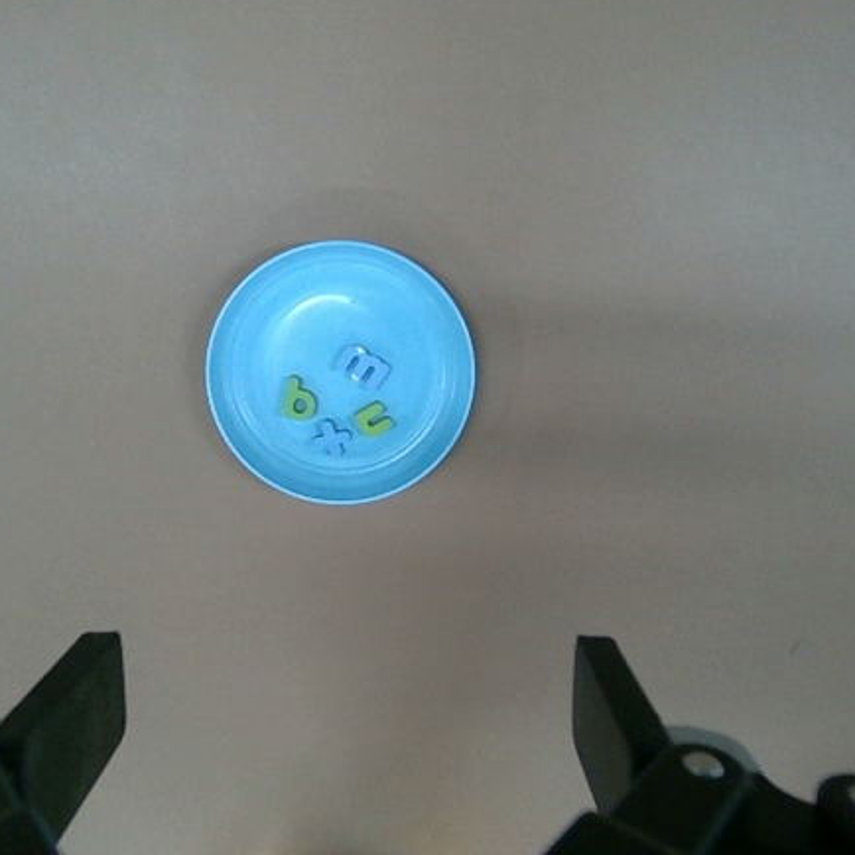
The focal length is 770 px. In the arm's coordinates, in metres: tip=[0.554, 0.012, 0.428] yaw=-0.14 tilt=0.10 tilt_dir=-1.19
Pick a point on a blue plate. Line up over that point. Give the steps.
Blue plate: at (339, 357)
Spot straight below the gripper: (355, 375)
Error right in the image: about -0.012 m
Error up in the image: about 0.014 m
Image right, in the arm's axes = (cos(yaw), sin(yaw)) = (cos(-0.14), sin(-0.14)) = (0.990, -0.140)
Image up, in the arm's axes = (-sin(yaw), cos(yaw)) = (0.140, 0.990)
Move = error right * image right + error up * image up = -0.012 * (0.990, -0.140) + 0.014 * (0.140, 0.990) = (-0.010, 0.016) m
Goal = tip + move = (0.554, 0.012) + (-0.010, 0.016) = (0.544, 0.028) m
Length of the move = sqrt((-0.010)^2 + 0.016^2) = 0.019 m
Lined up before moving (within 0.02 m)? 0.019 < 0.02, so yes
